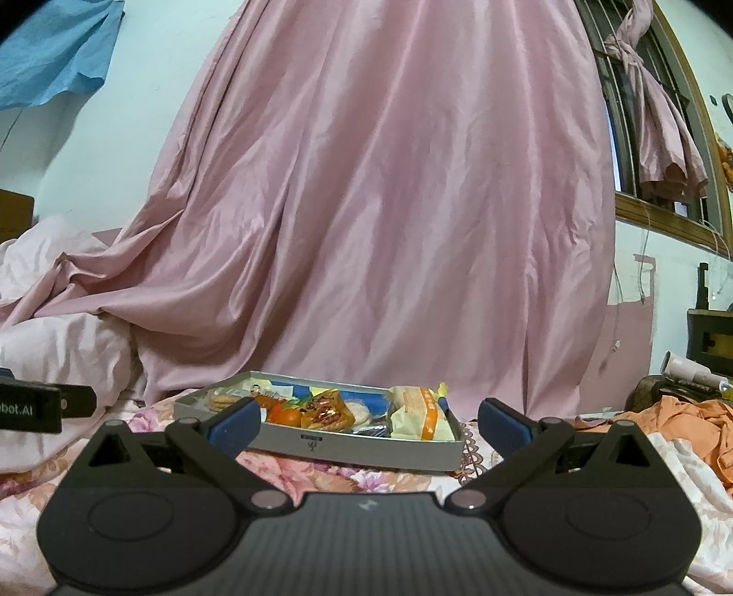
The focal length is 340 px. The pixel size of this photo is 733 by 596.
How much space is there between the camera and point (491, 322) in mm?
679

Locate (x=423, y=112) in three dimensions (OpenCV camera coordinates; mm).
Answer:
(116, -445, 625)

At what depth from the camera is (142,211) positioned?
505mm

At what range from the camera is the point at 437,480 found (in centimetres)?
34.1

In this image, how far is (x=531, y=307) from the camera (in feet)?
2.328

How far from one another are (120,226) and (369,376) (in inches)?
32.63

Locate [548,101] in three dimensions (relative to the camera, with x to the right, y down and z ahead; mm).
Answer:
(452, -553, 640)

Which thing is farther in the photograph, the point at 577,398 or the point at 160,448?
the point at 577,398

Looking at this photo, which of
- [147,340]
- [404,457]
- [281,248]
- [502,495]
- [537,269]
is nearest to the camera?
[502,495]

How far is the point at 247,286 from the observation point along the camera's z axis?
0.569 m

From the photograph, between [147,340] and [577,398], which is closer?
[147,340]

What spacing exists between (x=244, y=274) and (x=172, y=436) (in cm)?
54.1

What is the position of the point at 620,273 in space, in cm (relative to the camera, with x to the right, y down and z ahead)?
(66.6, -12.1, 71.5)

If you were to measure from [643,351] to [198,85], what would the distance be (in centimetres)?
131.3

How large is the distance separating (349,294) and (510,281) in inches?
13.67

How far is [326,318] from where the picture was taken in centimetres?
67.6

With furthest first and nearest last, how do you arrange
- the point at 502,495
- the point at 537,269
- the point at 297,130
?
the point at 537,269, the point at 297,130, the point at 502,495

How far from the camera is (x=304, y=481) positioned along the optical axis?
34.7cm

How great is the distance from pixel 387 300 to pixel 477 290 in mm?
184

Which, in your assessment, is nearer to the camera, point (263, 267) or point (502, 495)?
point (502, 495)

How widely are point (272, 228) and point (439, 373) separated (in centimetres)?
43.4

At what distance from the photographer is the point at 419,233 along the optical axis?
0.632 metres

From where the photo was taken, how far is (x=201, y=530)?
43 millimetres
